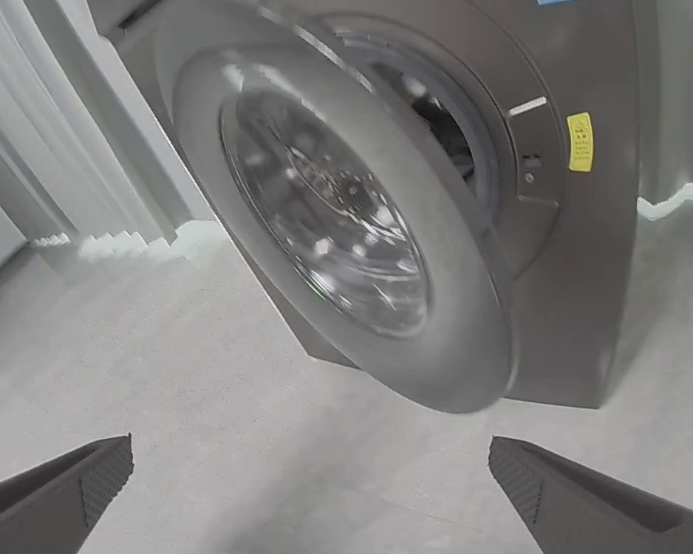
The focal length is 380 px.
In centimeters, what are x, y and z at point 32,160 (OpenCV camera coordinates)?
(-173.0, -63.0, 164.5)

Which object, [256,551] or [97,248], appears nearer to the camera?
[256,551]

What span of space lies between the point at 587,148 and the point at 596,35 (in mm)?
98

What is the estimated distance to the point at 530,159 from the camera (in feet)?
1.112

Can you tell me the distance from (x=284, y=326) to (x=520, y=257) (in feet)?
2.333

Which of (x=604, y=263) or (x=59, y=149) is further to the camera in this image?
(x=59, y=149)

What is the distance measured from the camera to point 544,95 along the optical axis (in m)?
0.289

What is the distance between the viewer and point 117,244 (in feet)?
6.467

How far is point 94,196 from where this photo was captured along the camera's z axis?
164.3cm

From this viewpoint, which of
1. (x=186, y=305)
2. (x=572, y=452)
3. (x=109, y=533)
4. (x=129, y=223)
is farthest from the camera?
(x=129, y=223)

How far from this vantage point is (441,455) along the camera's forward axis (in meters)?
0.624

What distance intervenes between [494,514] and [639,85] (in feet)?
1.890

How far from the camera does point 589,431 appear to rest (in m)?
0.553

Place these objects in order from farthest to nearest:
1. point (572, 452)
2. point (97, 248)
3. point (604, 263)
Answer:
1. point (97, 248)
2. point (572, 452)
3. point (604, 263)

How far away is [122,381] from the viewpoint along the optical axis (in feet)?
3.521

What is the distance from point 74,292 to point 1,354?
1.877 ft

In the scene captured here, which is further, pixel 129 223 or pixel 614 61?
pixel 129 223

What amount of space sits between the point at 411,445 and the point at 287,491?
0.243 m

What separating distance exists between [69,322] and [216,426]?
1.238 metres

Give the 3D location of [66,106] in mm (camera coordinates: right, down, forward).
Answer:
(-1072, -651, 1154)

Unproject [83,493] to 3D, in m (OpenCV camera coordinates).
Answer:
(-0.052, 0.046, 0.062)

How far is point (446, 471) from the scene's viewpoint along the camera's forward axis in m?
0.600

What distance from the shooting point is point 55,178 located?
1.688m
